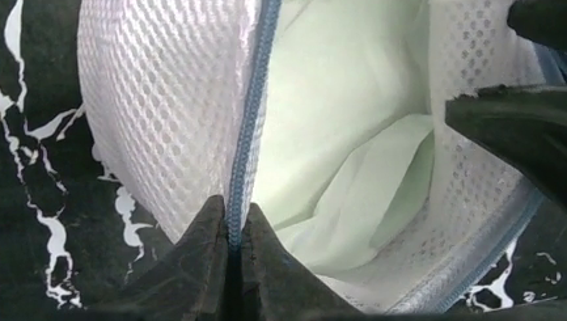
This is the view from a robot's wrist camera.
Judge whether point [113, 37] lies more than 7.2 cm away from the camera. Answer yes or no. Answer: Yes.
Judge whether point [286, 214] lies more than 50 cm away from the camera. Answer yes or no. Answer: No.
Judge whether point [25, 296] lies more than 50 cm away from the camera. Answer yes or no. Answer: No.
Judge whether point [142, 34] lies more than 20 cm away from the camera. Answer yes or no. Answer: No.
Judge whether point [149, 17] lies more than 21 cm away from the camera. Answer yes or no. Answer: No.
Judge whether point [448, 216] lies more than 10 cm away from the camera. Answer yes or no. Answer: Yes.
